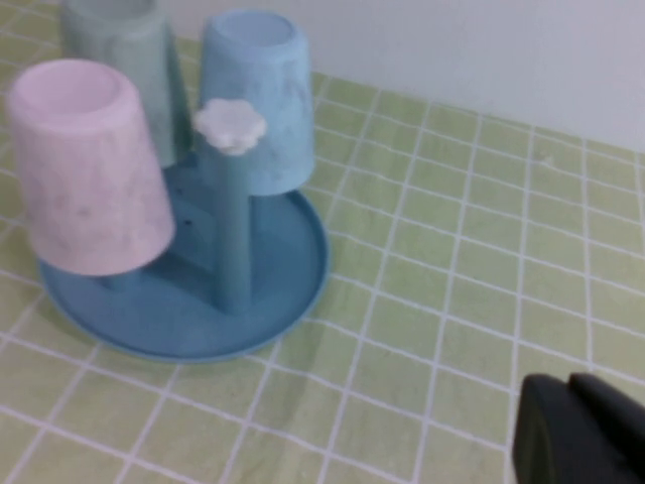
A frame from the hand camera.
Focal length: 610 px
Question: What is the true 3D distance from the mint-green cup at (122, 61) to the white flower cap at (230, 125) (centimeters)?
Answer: 8.5

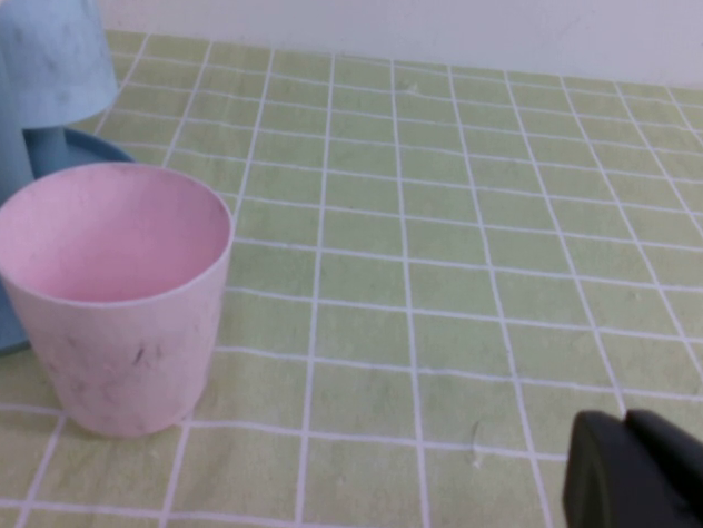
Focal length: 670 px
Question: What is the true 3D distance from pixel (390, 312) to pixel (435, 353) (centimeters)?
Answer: 3.3

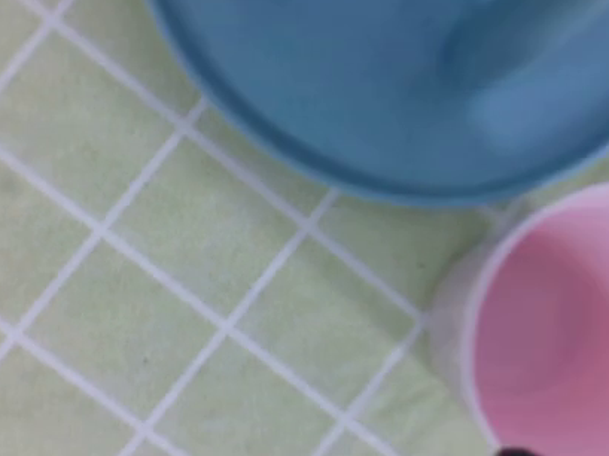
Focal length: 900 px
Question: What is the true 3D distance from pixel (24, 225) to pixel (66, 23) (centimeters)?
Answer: 6.1

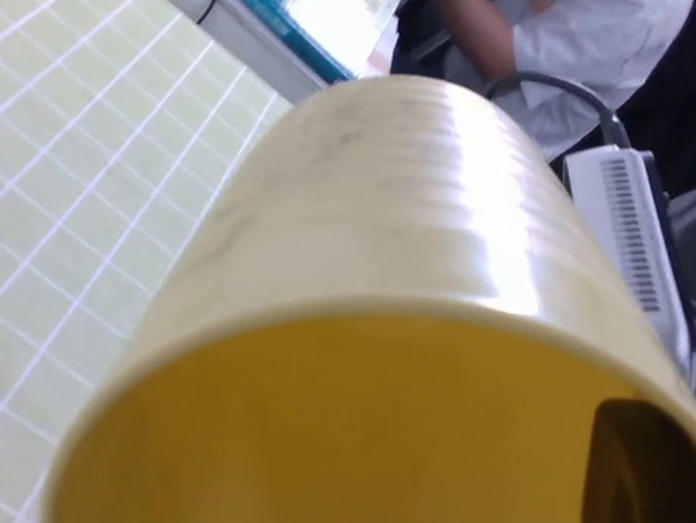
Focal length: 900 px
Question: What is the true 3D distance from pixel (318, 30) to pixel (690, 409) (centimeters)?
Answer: 95.5

